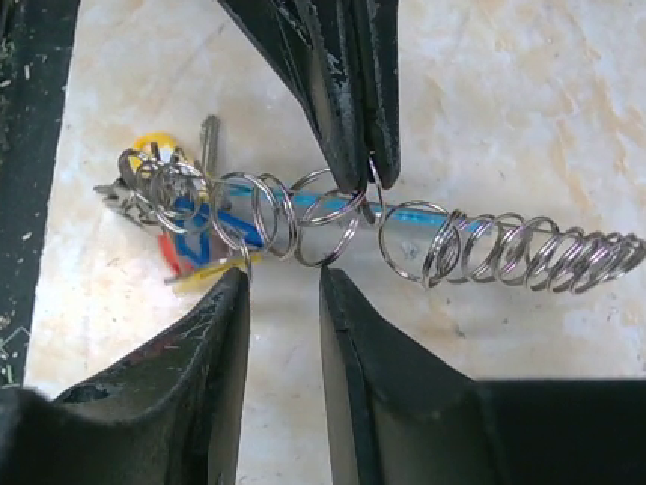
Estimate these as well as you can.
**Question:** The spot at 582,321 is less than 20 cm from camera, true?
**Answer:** No.

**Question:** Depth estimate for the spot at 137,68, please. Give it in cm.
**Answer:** The camera is 28 cm from the spot at 137,68.

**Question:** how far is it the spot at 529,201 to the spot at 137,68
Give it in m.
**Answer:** Best guess: 0.20 m.

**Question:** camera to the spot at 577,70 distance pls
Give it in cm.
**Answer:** About 31 cm.

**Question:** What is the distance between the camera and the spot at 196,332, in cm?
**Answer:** 10 cm or so.

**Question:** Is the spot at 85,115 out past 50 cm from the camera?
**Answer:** No.

